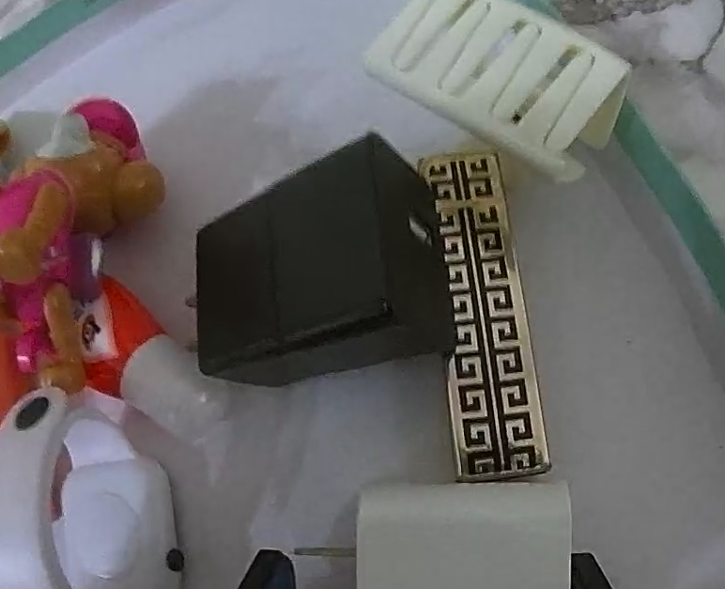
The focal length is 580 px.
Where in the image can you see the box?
[712,242]

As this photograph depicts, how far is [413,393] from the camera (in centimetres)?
13.6

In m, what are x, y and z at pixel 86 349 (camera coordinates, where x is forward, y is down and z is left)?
(0.132, 0.011, 0.069)

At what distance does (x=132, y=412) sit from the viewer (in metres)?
0.146

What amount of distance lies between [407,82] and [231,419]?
9.0 centimetres

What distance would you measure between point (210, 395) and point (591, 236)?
0.103m

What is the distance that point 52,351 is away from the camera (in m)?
0.126

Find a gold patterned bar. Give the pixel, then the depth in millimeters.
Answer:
(490, 321), 124 millimeters

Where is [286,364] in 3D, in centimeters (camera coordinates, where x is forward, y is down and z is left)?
(12.1, 1.5, 1.6)

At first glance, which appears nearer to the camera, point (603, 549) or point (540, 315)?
point (603, 549)

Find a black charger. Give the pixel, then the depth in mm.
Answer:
(315, 273), 109 mm

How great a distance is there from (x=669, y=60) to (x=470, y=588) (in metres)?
0.175

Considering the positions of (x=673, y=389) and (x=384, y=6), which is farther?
(x=384, y=6)

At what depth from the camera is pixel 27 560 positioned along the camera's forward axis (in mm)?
92

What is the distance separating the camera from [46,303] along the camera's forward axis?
4.81 inches

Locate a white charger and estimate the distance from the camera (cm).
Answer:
(465,579), 9.4 cm

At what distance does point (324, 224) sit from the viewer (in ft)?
0.365

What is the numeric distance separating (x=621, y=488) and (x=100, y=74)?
22.3 cm

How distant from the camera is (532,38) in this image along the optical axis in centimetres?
10.7

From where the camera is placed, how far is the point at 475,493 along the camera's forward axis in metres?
0.102

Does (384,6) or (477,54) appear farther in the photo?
(384,6)
